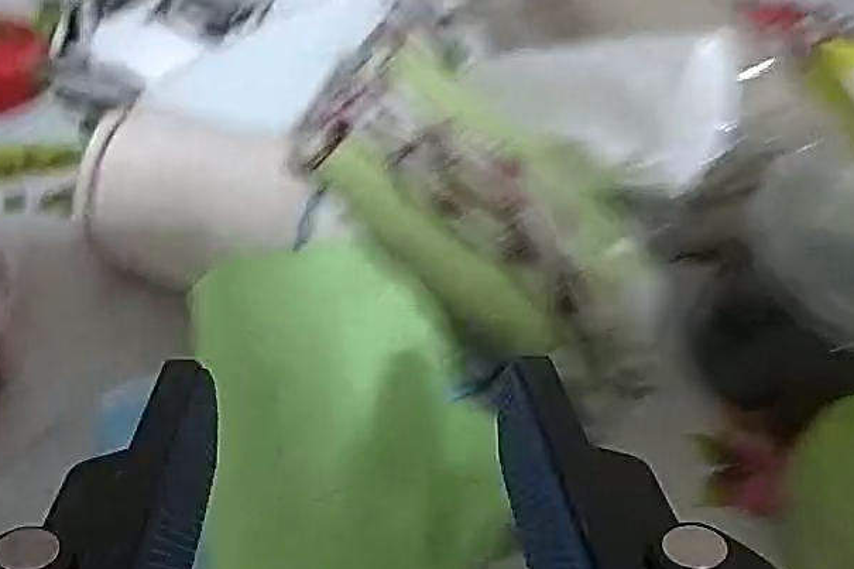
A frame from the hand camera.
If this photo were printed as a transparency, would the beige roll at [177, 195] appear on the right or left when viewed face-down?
Right.
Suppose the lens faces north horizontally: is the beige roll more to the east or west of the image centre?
West.
